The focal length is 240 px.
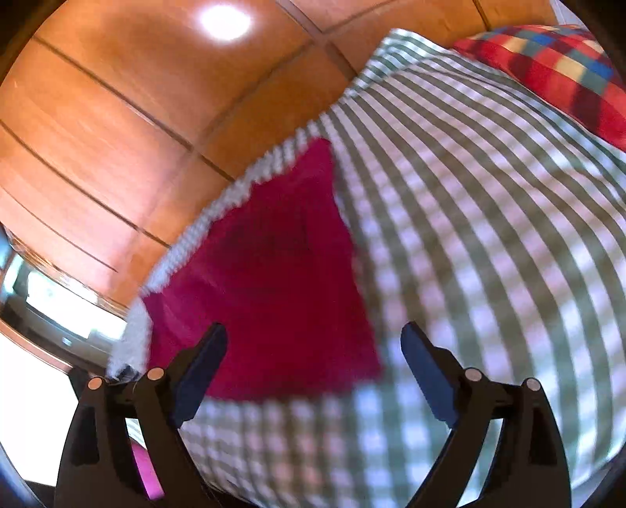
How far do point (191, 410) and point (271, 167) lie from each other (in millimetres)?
435

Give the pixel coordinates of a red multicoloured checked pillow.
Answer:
[556, 70]

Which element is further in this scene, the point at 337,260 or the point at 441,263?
the point at 337,260

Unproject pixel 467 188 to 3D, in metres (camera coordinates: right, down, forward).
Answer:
(0.134, -0.062, 0.165)

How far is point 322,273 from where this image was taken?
224 millimetres

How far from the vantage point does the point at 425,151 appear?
214 mm

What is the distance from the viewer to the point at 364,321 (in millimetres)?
176

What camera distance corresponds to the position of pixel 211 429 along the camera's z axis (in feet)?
0.72

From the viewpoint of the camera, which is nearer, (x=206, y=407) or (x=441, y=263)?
(x=441, y=263)

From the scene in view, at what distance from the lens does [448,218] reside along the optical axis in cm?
16.8

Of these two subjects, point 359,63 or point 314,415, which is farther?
point 359,63

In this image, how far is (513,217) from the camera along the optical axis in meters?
0.13

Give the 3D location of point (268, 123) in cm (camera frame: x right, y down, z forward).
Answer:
(-9.1, -30.6, 46.0)

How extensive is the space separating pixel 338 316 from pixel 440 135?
8.70 inches

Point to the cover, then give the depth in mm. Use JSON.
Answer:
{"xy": [489, 254], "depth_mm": 133}

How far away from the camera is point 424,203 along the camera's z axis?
0.19m

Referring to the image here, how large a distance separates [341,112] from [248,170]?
9.88 inches

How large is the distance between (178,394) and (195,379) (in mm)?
12

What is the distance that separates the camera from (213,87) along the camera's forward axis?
1.236 feet
